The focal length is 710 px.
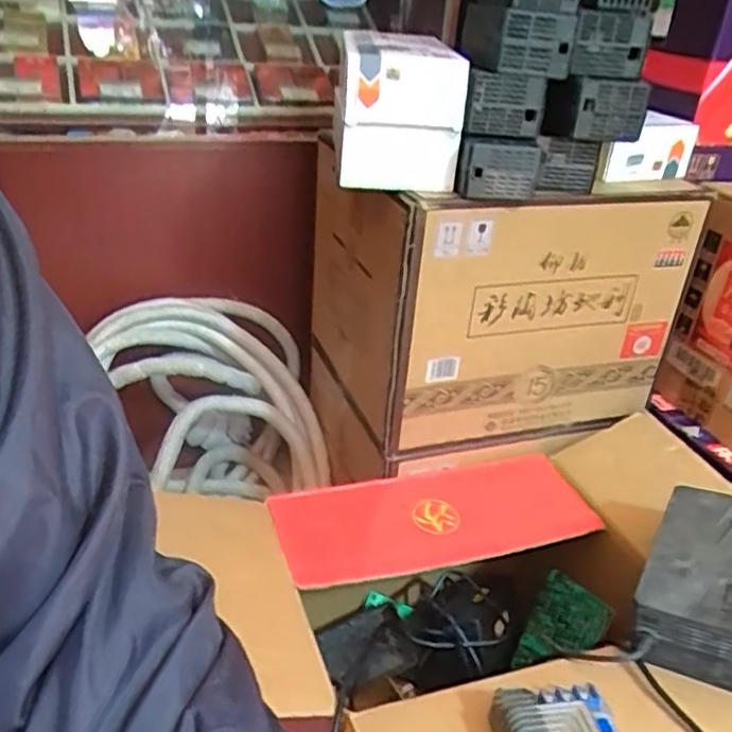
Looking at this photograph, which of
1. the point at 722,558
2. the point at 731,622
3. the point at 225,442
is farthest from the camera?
the point at 225,442

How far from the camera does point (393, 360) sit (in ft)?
2.60

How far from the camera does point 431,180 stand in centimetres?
69.8

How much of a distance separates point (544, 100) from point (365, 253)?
259 millimetres

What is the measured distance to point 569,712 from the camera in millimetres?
533

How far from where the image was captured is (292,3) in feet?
3.68

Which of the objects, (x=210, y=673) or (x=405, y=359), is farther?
(x=405, y=359)

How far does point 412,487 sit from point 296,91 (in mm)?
569

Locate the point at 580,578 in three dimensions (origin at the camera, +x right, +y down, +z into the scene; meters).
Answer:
(0.261, 0.259, 0.860)

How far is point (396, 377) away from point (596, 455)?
28.9 centimetres

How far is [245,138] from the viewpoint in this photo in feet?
3.31

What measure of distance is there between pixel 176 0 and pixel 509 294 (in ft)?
2.29

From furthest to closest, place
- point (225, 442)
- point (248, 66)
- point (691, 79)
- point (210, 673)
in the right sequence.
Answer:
point (225, 442)
point (248, 66)
point (691, 79)
point (210, 673)

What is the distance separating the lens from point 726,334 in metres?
0.87

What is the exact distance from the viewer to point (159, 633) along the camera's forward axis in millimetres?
281

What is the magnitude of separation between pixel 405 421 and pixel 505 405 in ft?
0.44

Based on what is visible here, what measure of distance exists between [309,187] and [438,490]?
1.511ft

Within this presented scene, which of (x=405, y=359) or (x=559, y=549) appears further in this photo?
(x=559, y=549)

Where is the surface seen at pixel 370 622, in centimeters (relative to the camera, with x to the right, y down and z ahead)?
(0.6, 33.0, 91.0)

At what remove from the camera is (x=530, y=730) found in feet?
1.70

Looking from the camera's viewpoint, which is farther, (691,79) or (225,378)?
(225,378)

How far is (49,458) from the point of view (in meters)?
0.24

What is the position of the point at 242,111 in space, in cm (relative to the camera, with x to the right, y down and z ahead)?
(-17.4, -35.8, 99.5)
